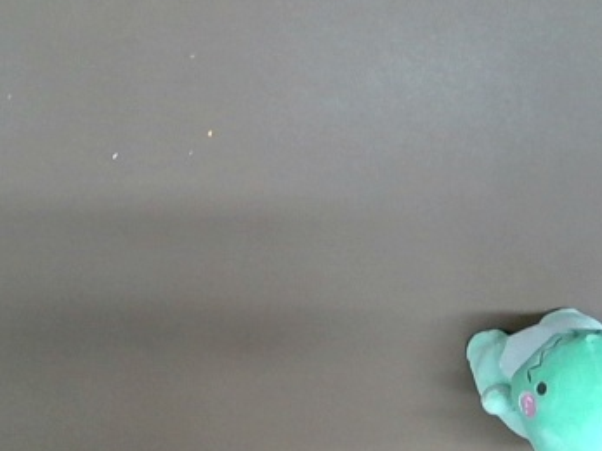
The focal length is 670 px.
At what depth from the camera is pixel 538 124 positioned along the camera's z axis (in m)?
0.54

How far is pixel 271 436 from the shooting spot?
59.2cm

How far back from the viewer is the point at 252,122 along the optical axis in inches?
21.84

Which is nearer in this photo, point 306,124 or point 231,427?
point 306,124

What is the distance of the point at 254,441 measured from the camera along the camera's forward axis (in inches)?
23.34

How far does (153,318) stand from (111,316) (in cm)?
3.6

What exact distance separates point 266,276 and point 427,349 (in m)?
0.15

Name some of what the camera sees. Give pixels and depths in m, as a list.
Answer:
- green plush toy (583,410): 0.397 m

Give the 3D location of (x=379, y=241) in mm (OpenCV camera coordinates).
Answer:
(66, 14, 564)

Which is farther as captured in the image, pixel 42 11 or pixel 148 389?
pixel 148 389

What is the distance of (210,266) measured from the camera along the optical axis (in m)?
0.57

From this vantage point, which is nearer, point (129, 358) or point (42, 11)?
point (42, 11)

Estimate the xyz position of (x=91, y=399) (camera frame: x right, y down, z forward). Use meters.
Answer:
(-0.186, 0.155, 0.594)

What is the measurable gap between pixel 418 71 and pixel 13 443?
48.1 centimetres

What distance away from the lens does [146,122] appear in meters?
0.56

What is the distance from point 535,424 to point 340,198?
23.5 cm

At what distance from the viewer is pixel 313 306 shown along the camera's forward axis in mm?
574

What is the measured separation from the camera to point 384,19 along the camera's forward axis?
0.54 m
